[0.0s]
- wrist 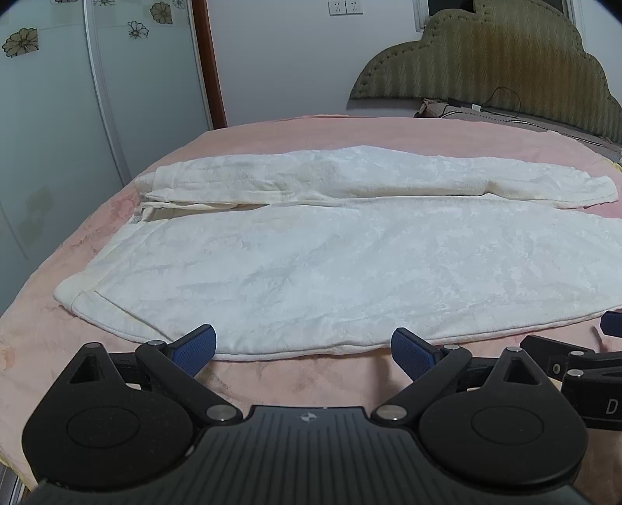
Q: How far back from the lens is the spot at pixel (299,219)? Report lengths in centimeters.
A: approx. 28.8 centimeters
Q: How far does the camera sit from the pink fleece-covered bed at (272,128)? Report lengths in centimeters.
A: approx. 59.6 centimeters
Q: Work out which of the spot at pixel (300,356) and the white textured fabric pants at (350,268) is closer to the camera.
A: the spot at pixel (300,356)
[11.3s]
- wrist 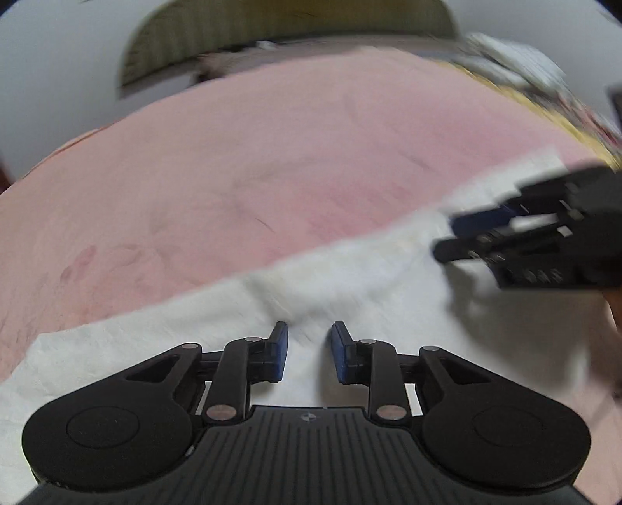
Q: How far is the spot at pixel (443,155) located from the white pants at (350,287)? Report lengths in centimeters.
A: approx. 22.0 centimeters
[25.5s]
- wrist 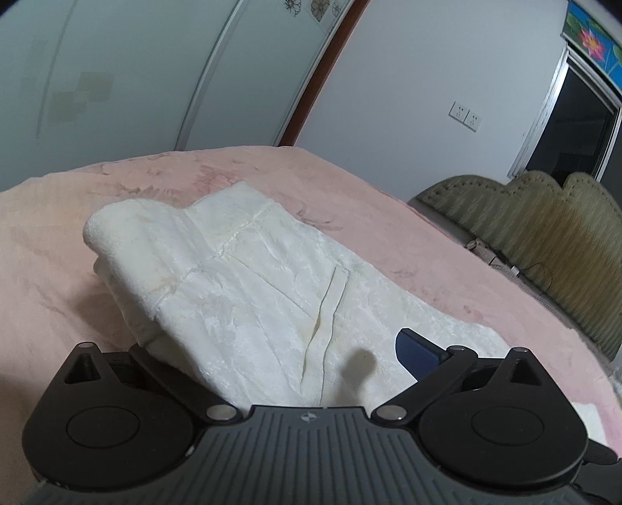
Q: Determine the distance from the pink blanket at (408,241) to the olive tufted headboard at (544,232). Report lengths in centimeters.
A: approx. 140.2 centimeters
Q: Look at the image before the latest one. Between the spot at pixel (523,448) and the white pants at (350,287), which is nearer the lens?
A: the spot at pixel (523,448)
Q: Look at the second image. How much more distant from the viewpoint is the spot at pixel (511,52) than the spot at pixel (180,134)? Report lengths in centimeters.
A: approx. 27.0 centimeters
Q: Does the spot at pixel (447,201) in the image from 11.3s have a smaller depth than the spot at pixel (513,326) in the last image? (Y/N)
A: Y
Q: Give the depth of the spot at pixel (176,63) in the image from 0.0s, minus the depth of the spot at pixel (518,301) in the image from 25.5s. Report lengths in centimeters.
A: 49.5 centimeters
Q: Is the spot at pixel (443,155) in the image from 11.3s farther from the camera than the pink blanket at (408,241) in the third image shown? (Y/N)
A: N
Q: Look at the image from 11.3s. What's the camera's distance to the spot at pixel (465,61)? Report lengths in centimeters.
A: approx. 74.1 centimeters
